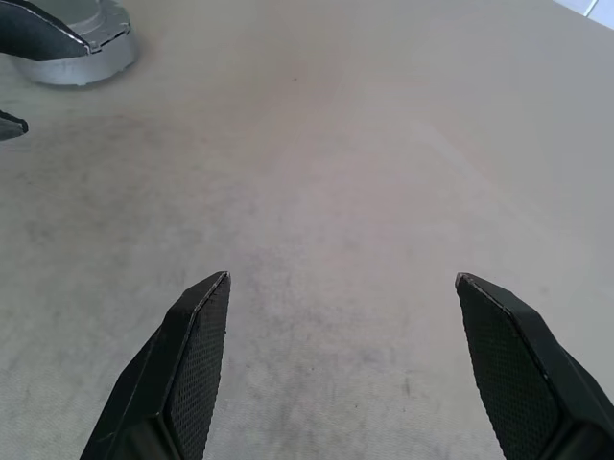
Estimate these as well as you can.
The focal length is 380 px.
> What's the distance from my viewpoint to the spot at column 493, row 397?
83 millimetres.
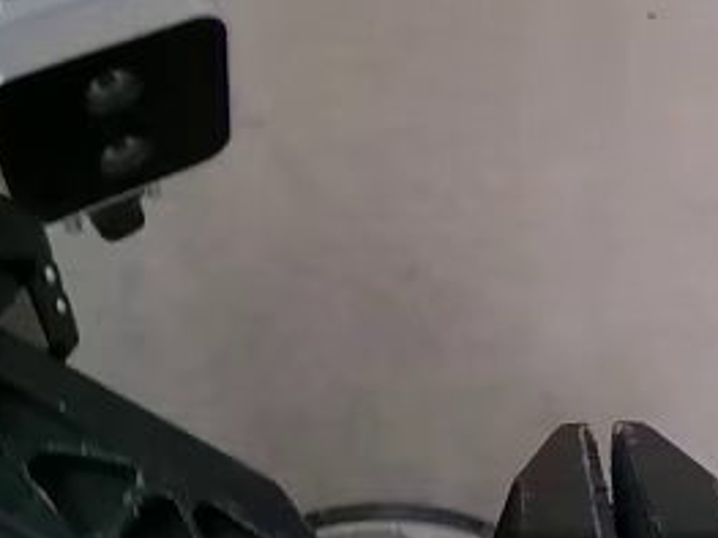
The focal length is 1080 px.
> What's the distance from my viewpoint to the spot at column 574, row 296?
279 millimetres.
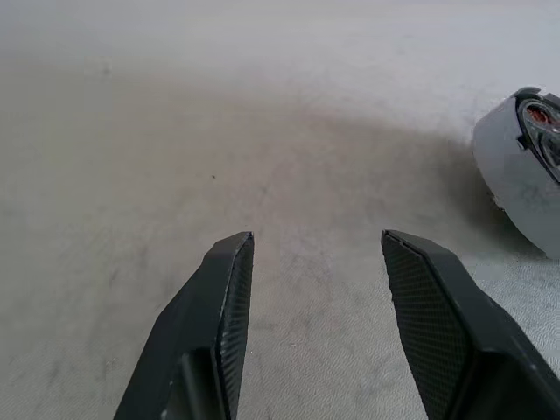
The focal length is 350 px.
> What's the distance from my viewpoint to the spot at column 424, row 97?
245 millimetres.
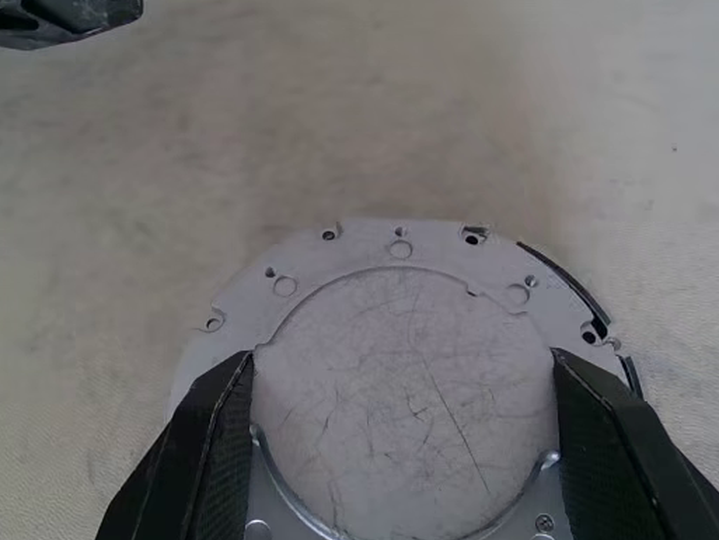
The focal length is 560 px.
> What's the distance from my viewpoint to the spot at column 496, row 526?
89 millimetres.
